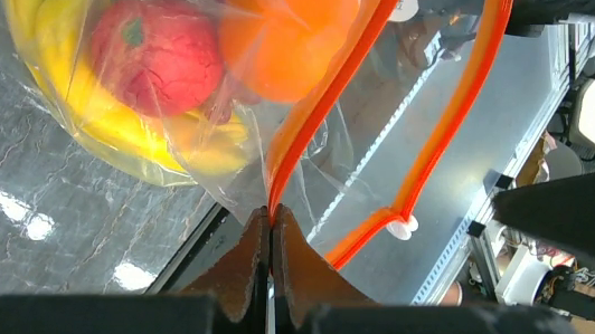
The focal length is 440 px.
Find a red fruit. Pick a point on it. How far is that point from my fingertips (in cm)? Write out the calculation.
Where the fingertips would meet: at (272, 216), depth: about 14.9 cm
Red fruit: at (152, 48), depth: about 21.5 cm
Ahead = object depth - fingertip depth = 21.5 - 14.9 = 6.6 cm
Right of the fingertips: about -6.0 cm
Down from the fingertips: about -7.4 cm
Straight-line distance = sqrt(ahead^2 + right^2 + down^2) = sqrt(6.6^2 + (-6.0)^2 + (-7.4)^2) = 11.6 cm
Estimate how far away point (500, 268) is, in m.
0.950
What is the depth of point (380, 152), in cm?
53.9
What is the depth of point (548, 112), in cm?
92.3
